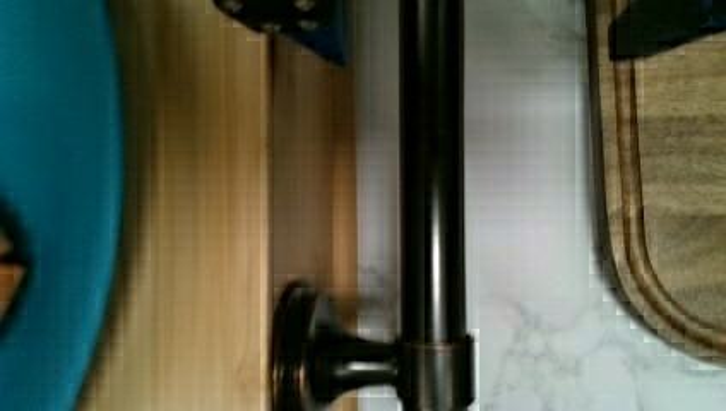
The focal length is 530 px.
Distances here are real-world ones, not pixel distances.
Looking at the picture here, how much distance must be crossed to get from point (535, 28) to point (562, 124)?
4.7 cm

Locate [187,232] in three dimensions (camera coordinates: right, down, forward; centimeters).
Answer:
(-4.7, 0.8, 13.5)

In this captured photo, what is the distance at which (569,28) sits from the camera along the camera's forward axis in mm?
247

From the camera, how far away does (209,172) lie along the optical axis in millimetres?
135

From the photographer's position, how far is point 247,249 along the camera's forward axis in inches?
5.21

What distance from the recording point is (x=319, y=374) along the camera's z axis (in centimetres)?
16.0

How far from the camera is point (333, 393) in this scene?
0.165 metres

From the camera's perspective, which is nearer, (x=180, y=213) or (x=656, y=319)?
(x=180, y=213)

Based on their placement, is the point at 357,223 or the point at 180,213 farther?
the point at 357,223

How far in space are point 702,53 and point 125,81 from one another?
8.80 inches

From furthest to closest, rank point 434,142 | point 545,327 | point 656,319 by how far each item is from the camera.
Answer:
1. point 545,327
2. point 656,319
3. point 434,142

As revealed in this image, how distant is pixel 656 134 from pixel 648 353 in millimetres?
98

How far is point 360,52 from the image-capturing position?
0.261m

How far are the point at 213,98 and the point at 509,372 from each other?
0.614 ft

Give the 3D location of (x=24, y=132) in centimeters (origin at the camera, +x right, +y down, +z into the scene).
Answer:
(-8.8, -1.7, 13.5)

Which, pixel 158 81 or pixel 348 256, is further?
pixel 348 256

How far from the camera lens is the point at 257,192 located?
13.3 cm

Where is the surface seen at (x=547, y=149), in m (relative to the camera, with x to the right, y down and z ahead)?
(0.082, -0.023, 0.247)

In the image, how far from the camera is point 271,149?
135mm

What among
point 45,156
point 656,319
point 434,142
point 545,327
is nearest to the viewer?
point 45,156

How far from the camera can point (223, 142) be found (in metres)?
0.134

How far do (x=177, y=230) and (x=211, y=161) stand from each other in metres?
0.020

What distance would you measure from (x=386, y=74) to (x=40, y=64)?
0.159m
